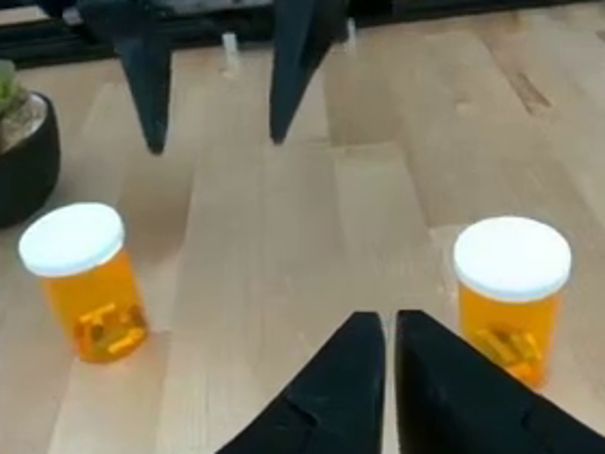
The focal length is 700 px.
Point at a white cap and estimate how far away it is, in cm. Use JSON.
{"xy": [509, 248], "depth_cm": 27.5}
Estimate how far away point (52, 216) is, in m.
0.32
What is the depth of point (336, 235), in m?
0.40
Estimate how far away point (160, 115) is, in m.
0.35
